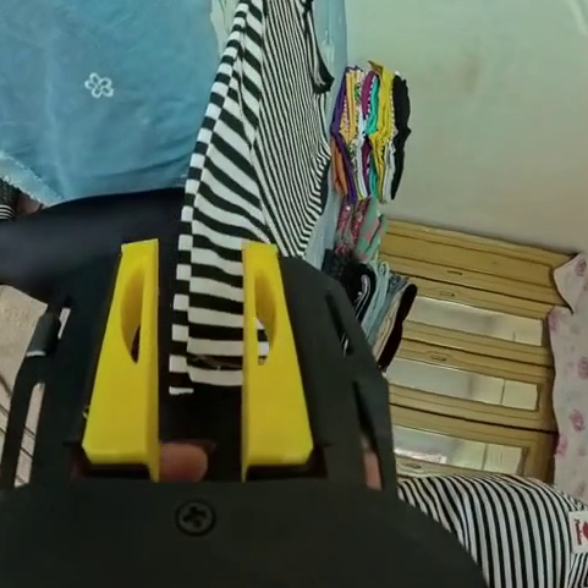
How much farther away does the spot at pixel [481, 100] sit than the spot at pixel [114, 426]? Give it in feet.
4.4
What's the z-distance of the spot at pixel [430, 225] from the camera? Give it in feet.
8.5
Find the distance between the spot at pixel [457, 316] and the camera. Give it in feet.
7.9
